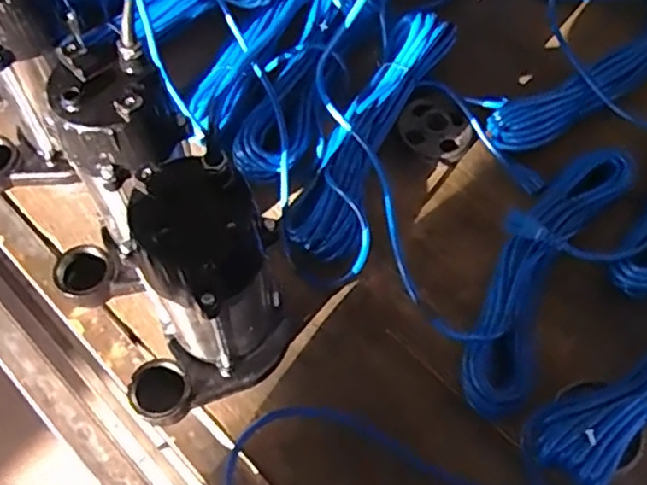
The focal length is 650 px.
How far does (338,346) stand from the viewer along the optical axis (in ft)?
2.239

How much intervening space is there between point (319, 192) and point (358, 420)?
246 millimetres

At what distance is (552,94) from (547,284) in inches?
9.86

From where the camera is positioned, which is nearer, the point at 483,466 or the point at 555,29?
the point at 483,466

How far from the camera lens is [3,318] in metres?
0.686

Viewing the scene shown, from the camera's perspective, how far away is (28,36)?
0.571 meters

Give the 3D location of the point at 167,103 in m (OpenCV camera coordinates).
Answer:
(-0.120, -0.107, 0.503)

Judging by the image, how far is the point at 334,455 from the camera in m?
0.620

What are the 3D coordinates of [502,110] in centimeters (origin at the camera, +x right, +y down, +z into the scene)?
(21.5, -15.9, 78.8)

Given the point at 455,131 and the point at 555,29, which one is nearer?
the point at 455,131

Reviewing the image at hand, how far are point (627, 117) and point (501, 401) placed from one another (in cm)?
41.5

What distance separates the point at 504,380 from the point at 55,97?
45.4 centimetres

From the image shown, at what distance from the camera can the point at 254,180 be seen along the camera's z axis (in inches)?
29.38

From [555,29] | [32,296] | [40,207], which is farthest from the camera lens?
[32,296]

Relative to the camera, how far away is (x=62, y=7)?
1.885ft

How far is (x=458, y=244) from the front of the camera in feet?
2.432

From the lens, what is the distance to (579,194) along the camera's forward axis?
725mm

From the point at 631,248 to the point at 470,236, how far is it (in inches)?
6.57

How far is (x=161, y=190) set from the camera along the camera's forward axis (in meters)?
0.450

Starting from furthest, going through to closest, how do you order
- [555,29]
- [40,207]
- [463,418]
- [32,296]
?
1. [32,296]
2. [555,29]
3. [40,207]
4. [463,418]

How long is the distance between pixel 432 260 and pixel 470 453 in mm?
210

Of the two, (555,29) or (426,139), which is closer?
(426,139)

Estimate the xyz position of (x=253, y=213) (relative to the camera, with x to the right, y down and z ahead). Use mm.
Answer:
(-49, -21, 456)
